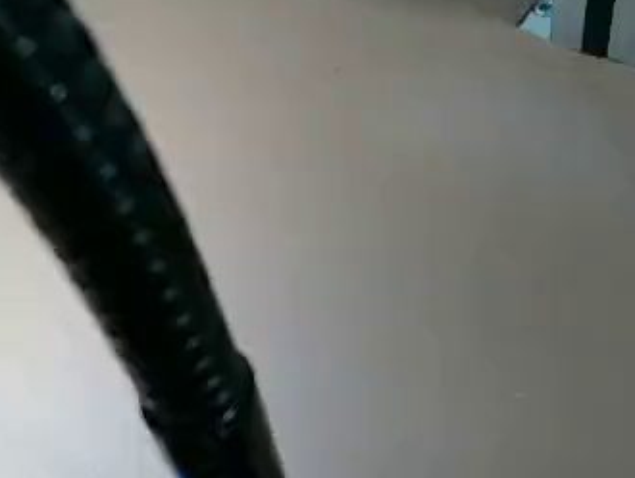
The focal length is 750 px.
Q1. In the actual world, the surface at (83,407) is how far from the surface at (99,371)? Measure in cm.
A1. Roughly 1.4 cm.

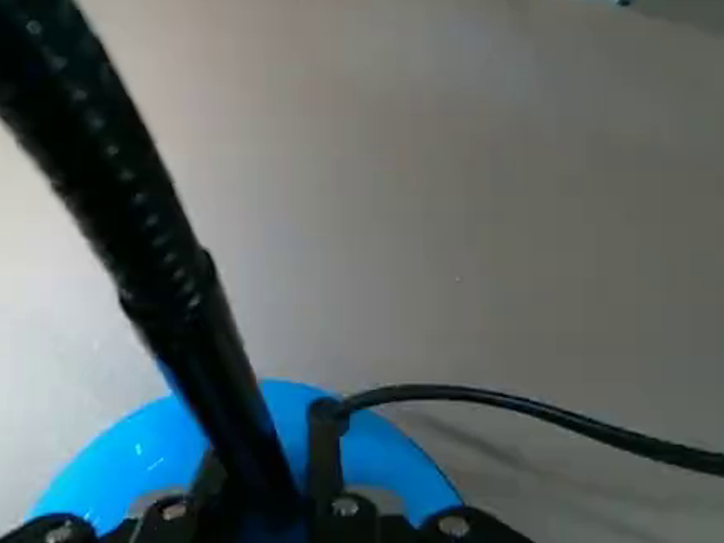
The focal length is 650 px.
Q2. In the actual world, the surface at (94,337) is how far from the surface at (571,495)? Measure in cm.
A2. Roughly 16.4 cm.

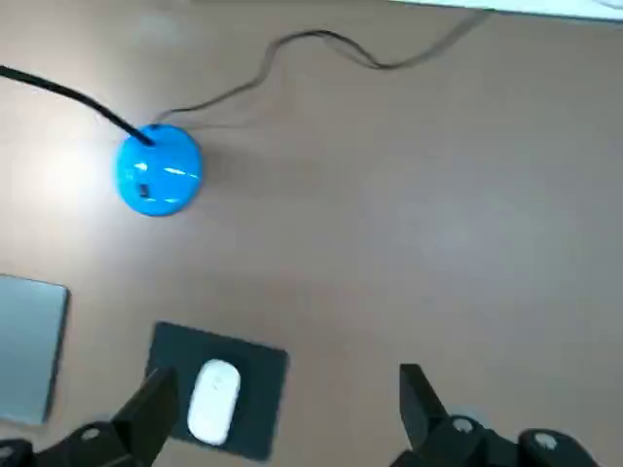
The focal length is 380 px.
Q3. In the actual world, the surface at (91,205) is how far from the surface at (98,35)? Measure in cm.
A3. Roughly 27.5 cm.

